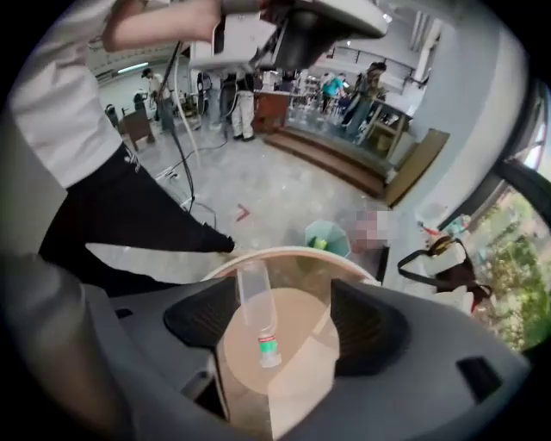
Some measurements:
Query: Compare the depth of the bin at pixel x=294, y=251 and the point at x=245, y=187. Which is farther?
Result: the point at x=245, y=187
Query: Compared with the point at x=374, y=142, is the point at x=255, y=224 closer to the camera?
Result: yes
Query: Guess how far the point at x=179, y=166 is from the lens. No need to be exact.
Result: ~1.3 m
